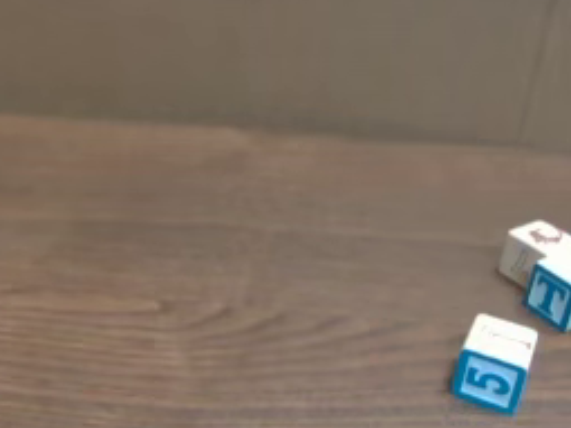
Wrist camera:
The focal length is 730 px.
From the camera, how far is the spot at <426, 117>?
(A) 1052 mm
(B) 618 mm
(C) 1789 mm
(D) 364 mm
B
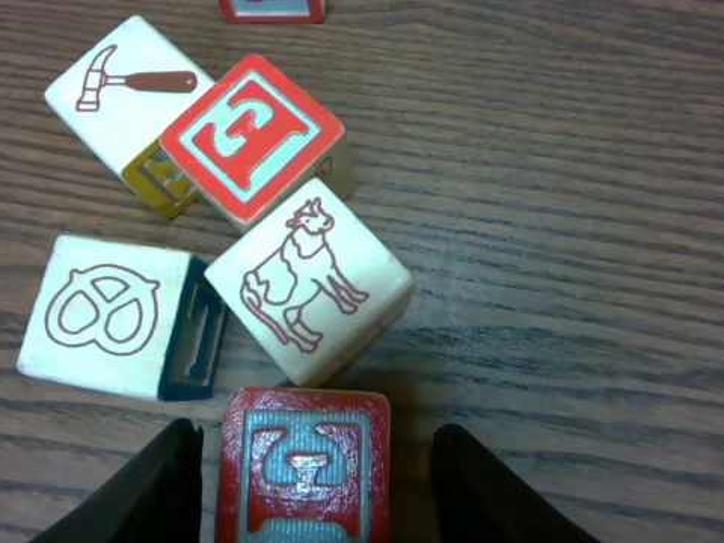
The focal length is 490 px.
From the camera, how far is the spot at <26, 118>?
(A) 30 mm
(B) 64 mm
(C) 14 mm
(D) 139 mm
D
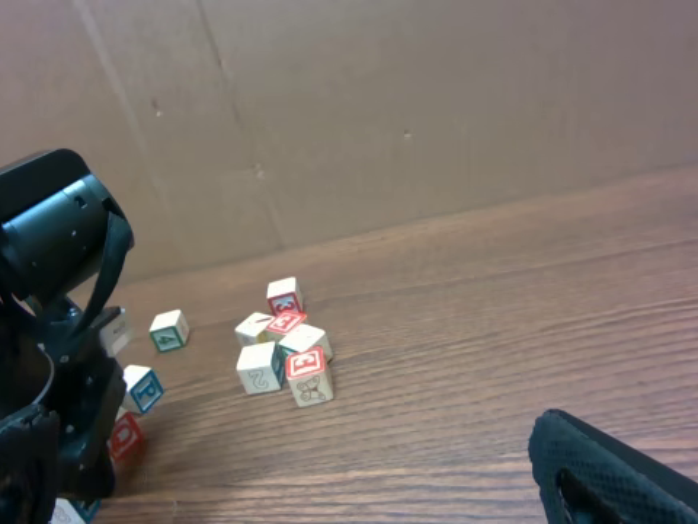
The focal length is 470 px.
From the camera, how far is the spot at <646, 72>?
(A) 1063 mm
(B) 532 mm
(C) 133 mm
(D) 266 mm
B
